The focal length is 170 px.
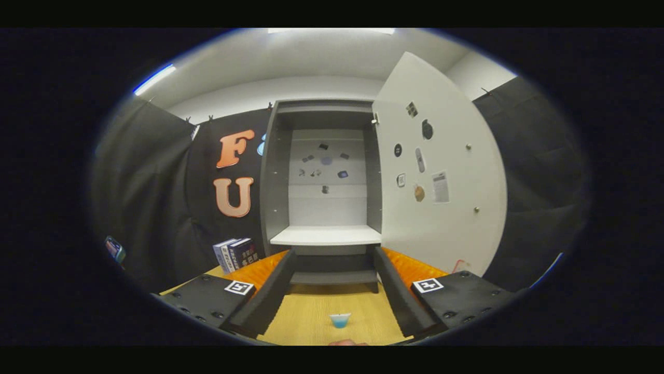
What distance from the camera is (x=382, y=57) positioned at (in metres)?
1.844

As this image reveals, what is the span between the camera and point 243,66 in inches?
65.28

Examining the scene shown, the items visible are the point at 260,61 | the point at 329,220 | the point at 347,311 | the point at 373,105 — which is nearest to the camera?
the point at 347,311

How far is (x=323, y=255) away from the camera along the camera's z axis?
2.326ft

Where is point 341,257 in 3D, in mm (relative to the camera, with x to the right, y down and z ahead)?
(49, 355, 695)

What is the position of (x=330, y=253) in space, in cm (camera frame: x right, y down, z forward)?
(-0.1, 34.2, 71.6)

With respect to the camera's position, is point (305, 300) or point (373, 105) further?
point (373, 105)

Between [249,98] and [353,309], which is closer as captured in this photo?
[353,309]

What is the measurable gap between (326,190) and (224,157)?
73.3cm

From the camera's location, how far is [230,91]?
1.945 metres

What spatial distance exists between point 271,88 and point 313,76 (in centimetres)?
70.9

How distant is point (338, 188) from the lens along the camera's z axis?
2.588 feet

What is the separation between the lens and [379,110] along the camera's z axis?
496 millimetres

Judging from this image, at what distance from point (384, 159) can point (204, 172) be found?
3.666 ft

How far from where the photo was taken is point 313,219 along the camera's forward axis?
765mm

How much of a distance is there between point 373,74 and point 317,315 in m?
3.025

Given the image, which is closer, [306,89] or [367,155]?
[367,155]

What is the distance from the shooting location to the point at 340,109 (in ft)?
1.930

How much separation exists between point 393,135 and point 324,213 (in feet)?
1.634

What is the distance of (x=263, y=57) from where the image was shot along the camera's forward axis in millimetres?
1633

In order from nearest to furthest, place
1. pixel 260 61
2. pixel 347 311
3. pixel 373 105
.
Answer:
pixel 347 311
pixel 373 105
pixel 260 61

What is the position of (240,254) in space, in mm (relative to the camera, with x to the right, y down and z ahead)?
(-370, 299, 539)

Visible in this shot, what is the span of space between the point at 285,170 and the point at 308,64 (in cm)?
212.5
